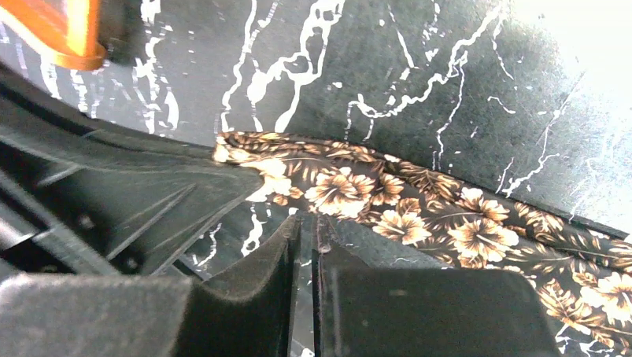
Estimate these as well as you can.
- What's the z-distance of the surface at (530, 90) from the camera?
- 14.8 cm
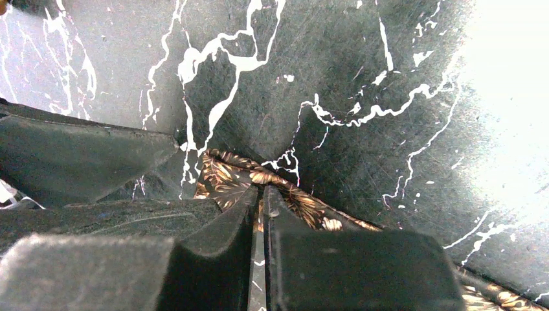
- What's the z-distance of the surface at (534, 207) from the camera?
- 10.2 cm
